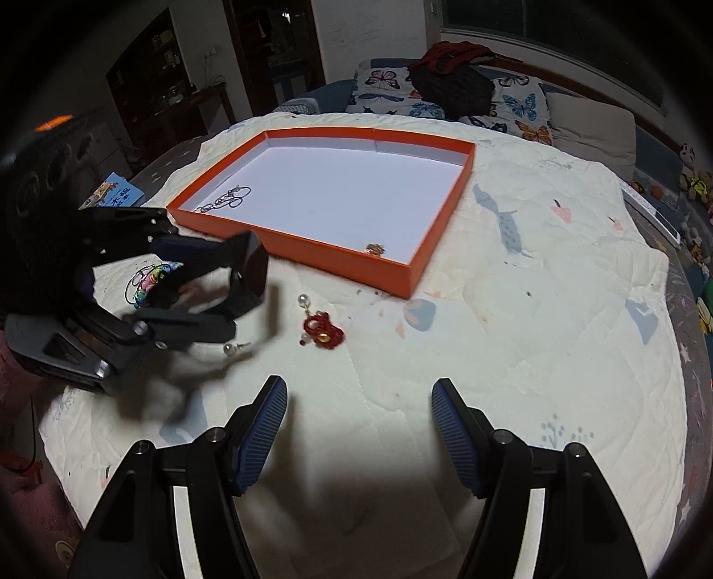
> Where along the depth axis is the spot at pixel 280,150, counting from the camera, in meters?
0.33 meters.
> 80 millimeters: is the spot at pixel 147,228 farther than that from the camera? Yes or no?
Yes.
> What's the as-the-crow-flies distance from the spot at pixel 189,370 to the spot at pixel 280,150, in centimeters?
32 centimeters.
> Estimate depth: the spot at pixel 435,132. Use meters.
0.32 meters.
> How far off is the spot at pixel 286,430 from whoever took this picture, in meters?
0.13 meters.
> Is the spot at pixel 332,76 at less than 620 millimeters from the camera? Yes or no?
No.
